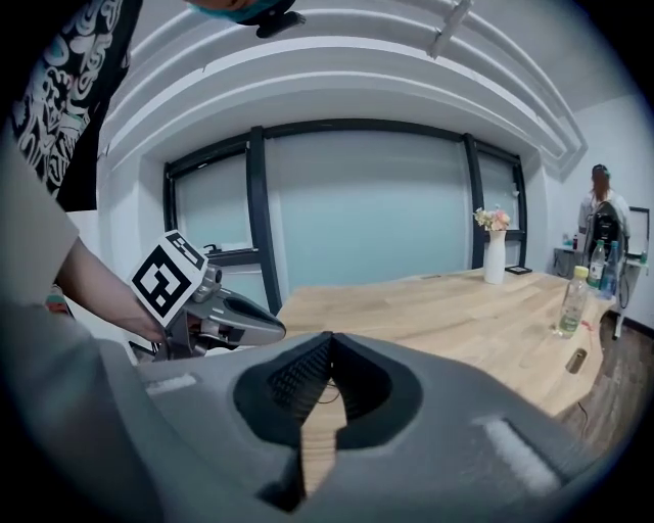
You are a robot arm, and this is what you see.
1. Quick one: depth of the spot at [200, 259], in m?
0.155
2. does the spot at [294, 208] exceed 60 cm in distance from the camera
Yep.
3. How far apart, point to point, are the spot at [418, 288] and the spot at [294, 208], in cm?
90.6
